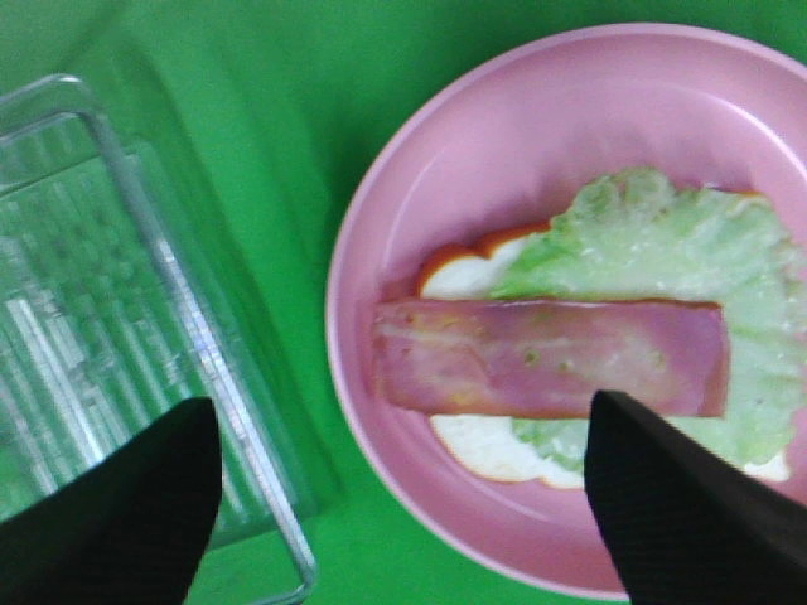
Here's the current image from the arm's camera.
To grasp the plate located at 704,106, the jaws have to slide right.
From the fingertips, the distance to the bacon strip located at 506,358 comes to eleven centimetres.
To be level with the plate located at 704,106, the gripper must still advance twelve centimetres.
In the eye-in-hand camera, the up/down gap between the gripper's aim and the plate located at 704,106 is five centimetres up.
